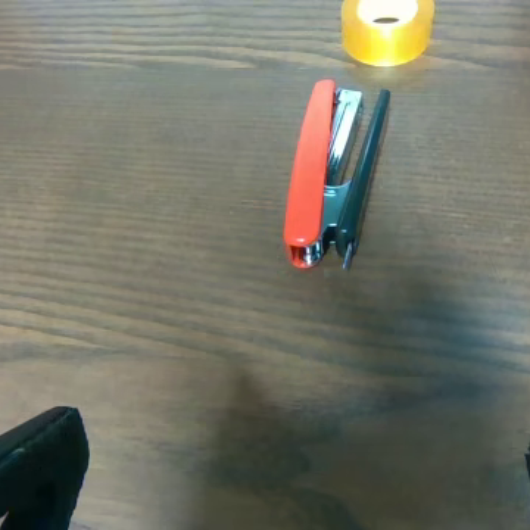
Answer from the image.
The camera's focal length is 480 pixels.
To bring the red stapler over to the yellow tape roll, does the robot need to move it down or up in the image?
Up.
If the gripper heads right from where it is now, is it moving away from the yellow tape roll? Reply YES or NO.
NO.
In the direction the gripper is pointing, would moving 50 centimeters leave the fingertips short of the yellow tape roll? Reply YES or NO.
NO.
